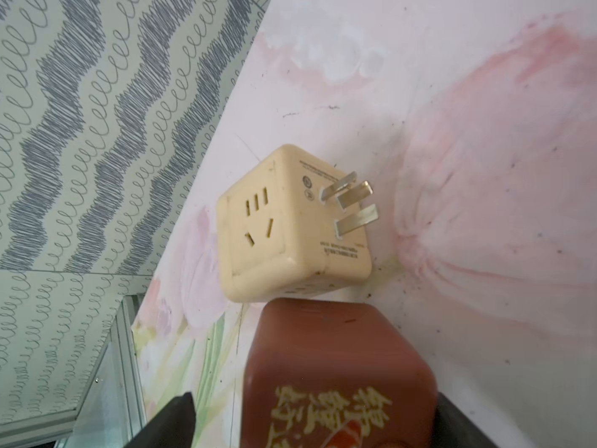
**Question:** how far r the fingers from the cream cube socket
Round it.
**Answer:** 0.06 meters

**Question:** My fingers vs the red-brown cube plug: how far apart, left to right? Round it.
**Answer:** 0.01 meters right

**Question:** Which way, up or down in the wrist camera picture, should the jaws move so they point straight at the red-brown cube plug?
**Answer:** Up

